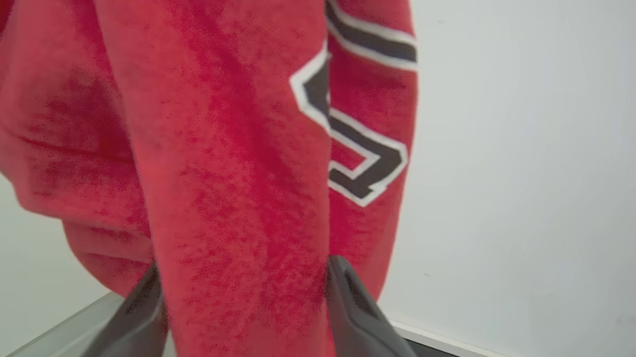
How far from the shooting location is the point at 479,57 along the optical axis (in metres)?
0.571

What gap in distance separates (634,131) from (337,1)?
1.848 feet

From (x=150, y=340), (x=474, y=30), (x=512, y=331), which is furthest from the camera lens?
(x=512, y=331)

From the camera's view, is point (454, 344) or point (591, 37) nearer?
point (591, 37)

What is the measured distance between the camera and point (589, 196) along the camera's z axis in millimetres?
553

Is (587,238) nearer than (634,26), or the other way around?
(634,26)

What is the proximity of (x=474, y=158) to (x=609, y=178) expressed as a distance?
0.167 metres

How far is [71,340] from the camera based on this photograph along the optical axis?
694 millimetres

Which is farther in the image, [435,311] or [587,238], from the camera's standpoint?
[435,311]

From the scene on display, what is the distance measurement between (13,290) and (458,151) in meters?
0.842

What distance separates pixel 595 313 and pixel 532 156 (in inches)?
10.42

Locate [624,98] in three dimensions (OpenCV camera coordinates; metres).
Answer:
(0.371, -0.095, 0.511)

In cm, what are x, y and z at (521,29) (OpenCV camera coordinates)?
(25.8, -18.8, 54.1)

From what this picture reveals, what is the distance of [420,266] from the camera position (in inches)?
27.58

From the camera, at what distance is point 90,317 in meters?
0.733

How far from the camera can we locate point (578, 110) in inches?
21.06

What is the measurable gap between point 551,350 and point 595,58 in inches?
17.80

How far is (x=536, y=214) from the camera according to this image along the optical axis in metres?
0.590

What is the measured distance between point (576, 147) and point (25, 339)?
1.003 metres

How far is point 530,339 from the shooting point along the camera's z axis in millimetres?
640

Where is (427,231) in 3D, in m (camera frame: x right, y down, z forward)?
(0.191, 0.095, 0.675)

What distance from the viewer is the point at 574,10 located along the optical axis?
51.1 cm

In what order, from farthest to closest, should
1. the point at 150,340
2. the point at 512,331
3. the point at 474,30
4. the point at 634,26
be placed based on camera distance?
the point at 512,331 > the point at 474,30 > the point at 634,26 > the point at 150,340
